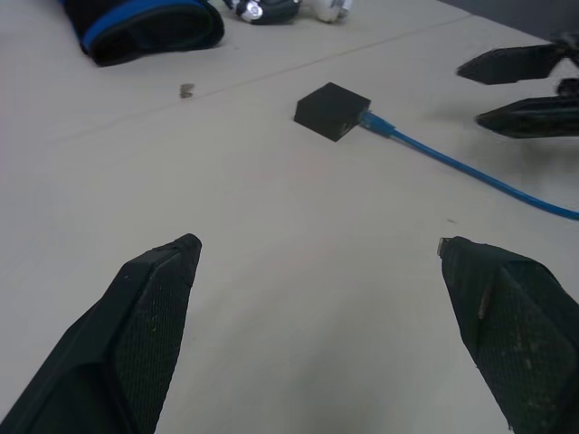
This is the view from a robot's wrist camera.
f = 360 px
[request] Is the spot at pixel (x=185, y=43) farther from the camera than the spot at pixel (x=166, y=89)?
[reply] yes
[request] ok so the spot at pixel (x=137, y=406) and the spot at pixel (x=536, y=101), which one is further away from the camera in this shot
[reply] spot at pixel (x=536, y=101)
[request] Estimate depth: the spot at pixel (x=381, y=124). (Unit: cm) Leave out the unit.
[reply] 30
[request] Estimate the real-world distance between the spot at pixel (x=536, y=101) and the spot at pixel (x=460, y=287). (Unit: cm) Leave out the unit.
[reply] 21
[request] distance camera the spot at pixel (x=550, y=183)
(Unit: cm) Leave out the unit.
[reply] 29
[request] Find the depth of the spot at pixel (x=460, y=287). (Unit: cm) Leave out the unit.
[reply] 9
